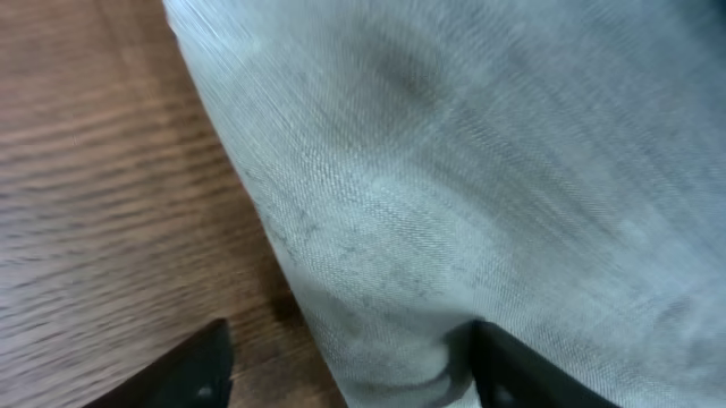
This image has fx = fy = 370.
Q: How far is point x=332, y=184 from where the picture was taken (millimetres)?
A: 102 mm
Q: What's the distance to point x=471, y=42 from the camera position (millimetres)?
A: 113 mm
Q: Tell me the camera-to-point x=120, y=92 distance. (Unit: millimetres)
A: 94 mm
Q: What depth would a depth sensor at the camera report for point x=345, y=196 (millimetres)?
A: 103 mm
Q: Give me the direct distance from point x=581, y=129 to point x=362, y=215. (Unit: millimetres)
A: 84 mm
